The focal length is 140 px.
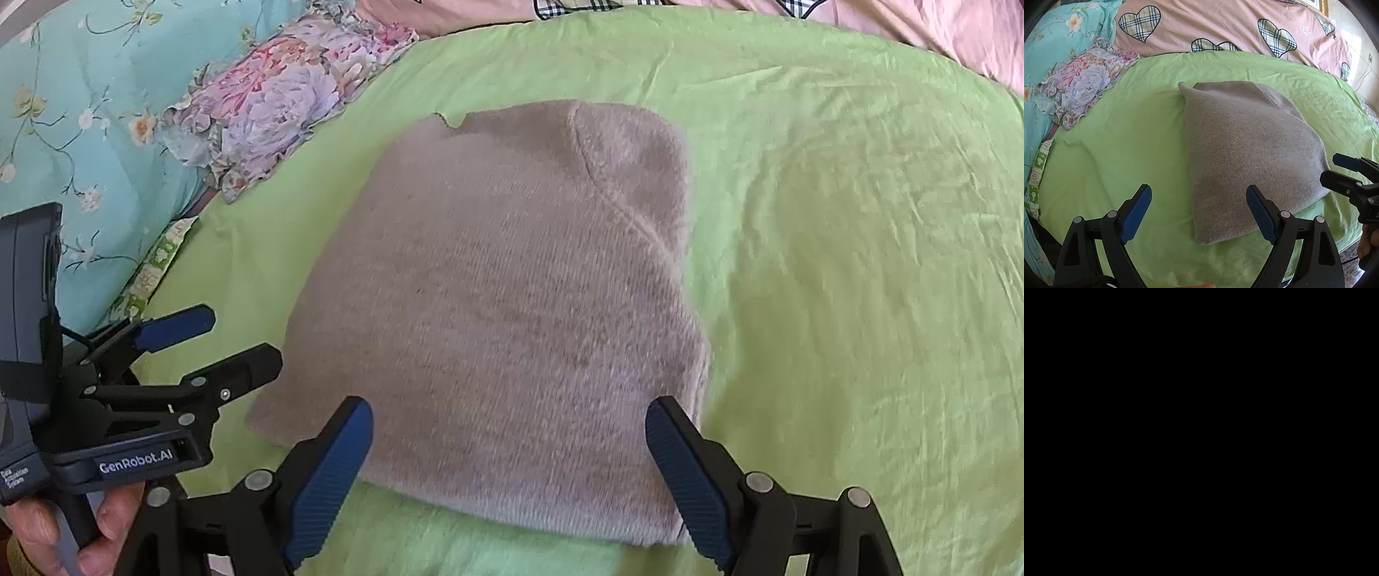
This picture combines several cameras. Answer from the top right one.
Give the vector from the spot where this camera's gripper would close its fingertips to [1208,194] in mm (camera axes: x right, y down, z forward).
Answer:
(11, 15, 9)

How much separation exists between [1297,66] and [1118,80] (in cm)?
77.2

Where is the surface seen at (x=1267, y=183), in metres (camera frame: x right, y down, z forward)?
(0.077, 0.039, 0.135)

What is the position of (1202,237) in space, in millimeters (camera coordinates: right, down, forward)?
(4, 90, 117)

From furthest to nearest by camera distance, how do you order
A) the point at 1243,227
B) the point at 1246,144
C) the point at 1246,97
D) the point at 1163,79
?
the point at 1163,79, the point at 1246,97, the point at 1246,144, the point at 1243,227

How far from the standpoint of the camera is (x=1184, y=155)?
0.702ft

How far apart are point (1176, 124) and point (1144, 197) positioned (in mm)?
185

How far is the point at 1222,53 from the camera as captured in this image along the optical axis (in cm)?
44.6

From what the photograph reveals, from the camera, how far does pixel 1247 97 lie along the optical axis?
24.4cm

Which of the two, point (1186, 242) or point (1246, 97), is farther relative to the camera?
point (1246, 97)

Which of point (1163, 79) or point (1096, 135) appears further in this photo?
point (1163, 79)

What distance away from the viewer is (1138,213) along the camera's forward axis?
8.1 cm

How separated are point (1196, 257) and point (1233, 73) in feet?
1.53

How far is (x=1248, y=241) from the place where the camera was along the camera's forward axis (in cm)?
12.8

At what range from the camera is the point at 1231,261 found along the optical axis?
0.380 feet

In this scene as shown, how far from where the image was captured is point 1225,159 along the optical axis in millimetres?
145

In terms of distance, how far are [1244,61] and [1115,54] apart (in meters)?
0.56

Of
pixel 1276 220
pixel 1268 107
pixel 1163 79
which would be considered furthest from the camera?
pixel 1163 79

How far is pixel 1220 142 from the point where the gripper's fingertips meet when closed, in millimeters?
54

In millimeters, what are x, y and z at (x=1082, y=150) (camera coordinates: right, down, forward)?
(-244, 4, 209)

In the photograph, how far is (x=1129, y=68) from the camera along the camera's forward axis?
1.446ft

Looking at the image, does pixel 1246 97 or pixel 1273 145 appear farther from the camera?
pixel 1246 97

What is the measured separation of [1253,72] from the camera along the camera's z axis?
0.39 m

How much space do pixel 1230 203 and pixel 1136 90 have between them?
1.262 feet

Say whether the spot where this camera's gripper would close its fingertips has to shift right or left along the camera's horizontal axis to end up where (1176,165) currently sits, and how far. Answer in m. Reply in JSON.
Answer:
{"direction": "left", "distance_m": 0.033}

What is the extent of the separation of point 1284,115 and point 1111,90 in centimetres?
51.2

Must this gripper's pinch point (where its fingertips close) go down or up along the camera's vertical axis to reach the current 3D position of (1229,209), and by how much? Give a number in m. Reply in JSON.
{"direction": "down", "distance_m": 0.028}
